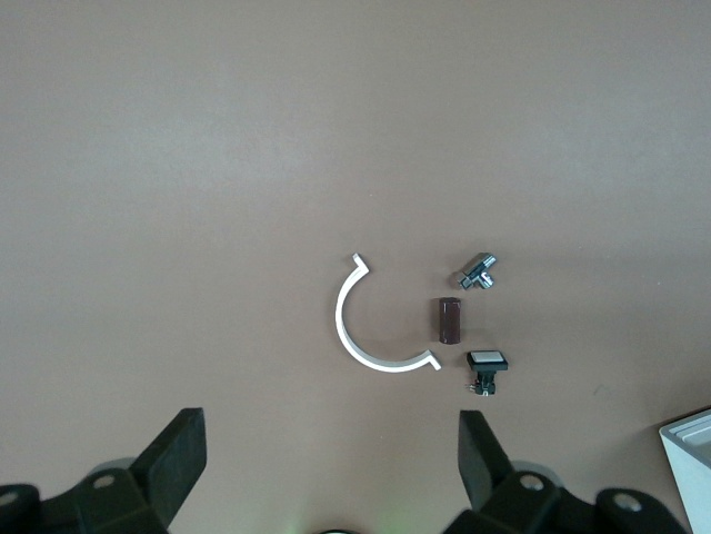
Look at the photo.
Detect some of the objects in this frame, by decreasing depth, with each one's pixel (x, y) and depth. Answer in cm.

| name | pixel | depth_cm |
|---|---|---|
| dark brown cylinder | [450, 307] | 58.9 |
| white curved plastic part | [361, 269] | 58.6 |
| metal pipe fitting | [476, 273] | 58.5 |

